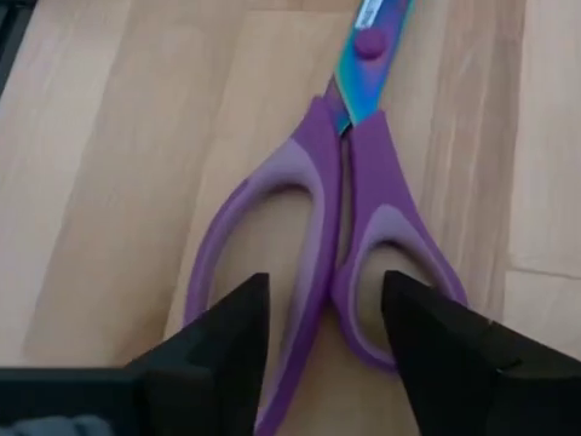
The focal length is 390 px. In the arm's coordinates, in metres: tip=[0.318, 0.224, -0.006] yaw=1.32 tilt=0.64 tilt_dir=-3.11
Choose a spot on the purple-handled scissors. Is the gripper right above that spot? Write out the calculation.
Purple-handled scissors: pixel (329, 230)
Spot straight below the gripper: (325, 286)
Error right in the picture ≈ 0.003 m
Error up in the picture ≈ 0.014 m
Picture right, in the arm's axes = (cos(yaw), sin(yaw)) = (cos(1.32), sin(1.32)) = (0.248, 0.969)
Picture up, in the arm's axes = (-sin(yaw), cos(yaw)) = (-0.969, 0.248)
Move = error right × picture right + error up × picture up = 0.003 × (0.248, 0.969) + 0.014 × (-0.969, 0.248) = (-0.013, 0.006) m
New position = tip + move = (0.318, 0.224) + (-0.013, 0.006) = (0.305, 0.230) m
Length of the move = √((-0.013)² + 0.006²) = 0.014 m
Lined up (within 0.02 m)? 0.014 < 0.02, so yes
